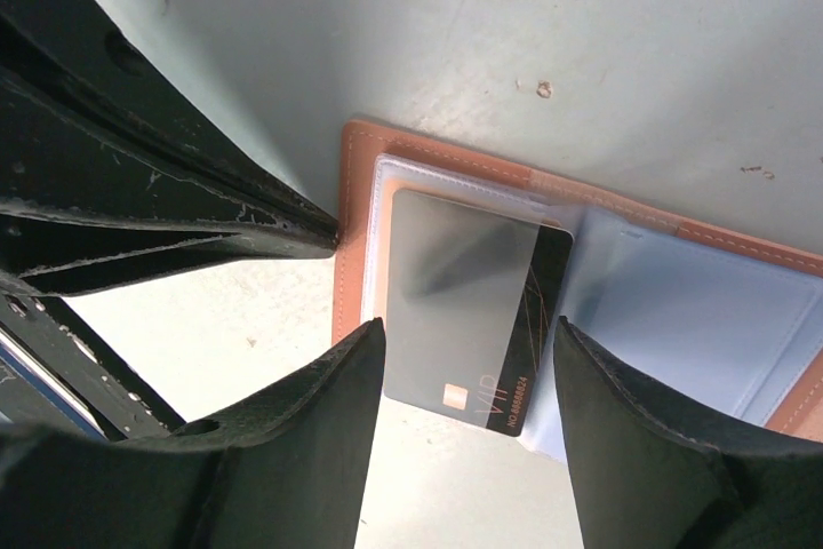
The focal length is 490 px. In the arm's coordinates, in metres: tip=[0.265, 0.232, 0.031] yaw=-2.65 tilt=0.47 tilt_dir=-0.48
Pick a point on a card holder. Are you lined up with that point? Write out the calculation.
Card holder: at (373, 140)
Going straight down, the gripper lands at: (477, 312)
Offset right in the picture ≈ -0.035 m
Offset up in the picture ≈ 0.051 m
Picture right, in the arm's axes = (cos(yaw), sin(yaw)) = (cos(-2.65), sin(-2.65)) = (-0.882, -0.472)
Picture up, in the arm's axes = (-sin(yaw), cos(yaw)) = (0.472, -0.882)
Move = offset right × picture right + offset up × picture up = -0.035 × (-0.882, -0.472) + 0.051 × (0.472, -0.882) = (0.055, -0.028) m
Goal = tip + move = (0.265, 0.232) + (0.055, -0.028) = (0.320, 0.204) m
Distance to move = √(0.055² + (-0.028)²) = 0.062 m
Lined up (within 0.02 m)? 0.062 ≥ 0.02, so no
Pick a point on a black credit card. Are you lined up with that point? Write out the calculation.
Black credit card: at (477, 262)
Going straight down, the gripper lands at: (477, 312)
Offset right in the picture ≈ -0.001 m
Offset up in the picture ≈ 0.017 m
Picture right, in the arm's axes = (cos(yaw), sin(yaw)) = (cos(-2.65), sin(-2.65)) = (-0.882, -0.472)
Picture up, in the arm's axes = (-sin(yaw), cos(yaw)) = (0.472, -0.882)
Move = offset right × picture right + offset up × picture up = -0.001 × (-0.882, -0.472) + 0.017 × (0.472, -0.882) = (0.009, -0.015) m
Goal = tip + move = (0.265, 0.232) + (0.009, -0.015) = (0.274, 0.217) m
Distance to move = √(0.009² + (-0.015)²) = 0.017 m
Lined up (within 0.02 m)? 0.017 < 0.02, so yes
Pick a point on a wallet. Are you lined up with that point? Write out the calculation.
Wallet: at (736, 315)
Going straight down, the gripper lands at: (477, 312)
Offset right in the picture ≈ 0.076 m
Offset up in the picture ≈ 0.007 m
Picture right, in the arm's axes = (cos(yaw), sin(yaw)) = (cos(-2.65), sin(-2.65)) = (-0.882, -0.472)
Picture up, in the arm's axes = (-sin(yaw), cos(yaw)) = (0.472, -0.882)
Move = offset right × picture right + offset up × picture up = 0.076 × (-0.882, -0.472) + 0.007 × (0.472, -0.882) = (-0.064, -0.042) m
Goal = tip + move = (0.265, 0.232) + (-0.064, -0.042) = (0.201, 0.190) m
Distance to move = √((-0.064)² + (-0.042)²) = 0.077 m
Lined up (within 0.02 m)? 0.077 ≥ 0.02, so no
